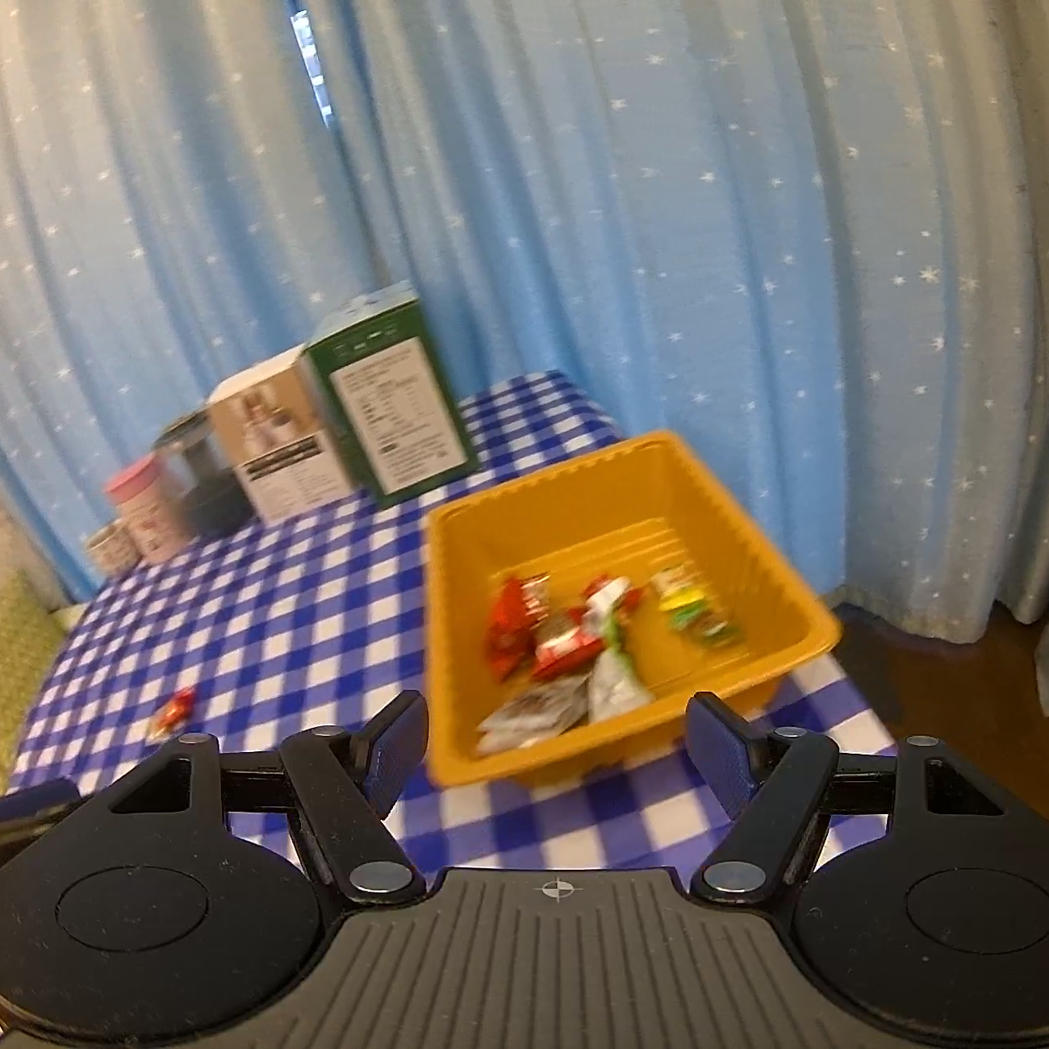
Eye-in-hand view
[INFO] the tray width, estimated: 215 mm
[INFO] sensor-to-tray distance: 352 mm
